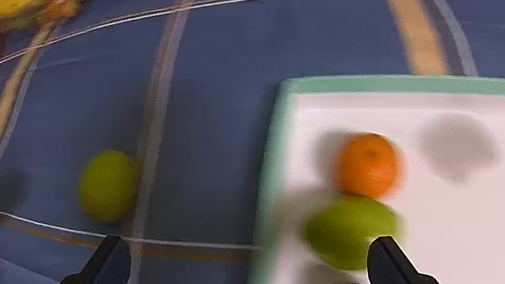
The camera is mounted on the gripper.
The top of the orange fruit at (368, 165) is 3.1 centimeters above the table.
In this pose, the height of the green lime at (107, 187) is 3.0 centimeters.
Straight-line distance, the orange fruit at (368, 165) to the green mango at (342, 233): 3.8 centimeters.
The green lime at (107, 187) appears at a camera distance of 20.5 centimeters.
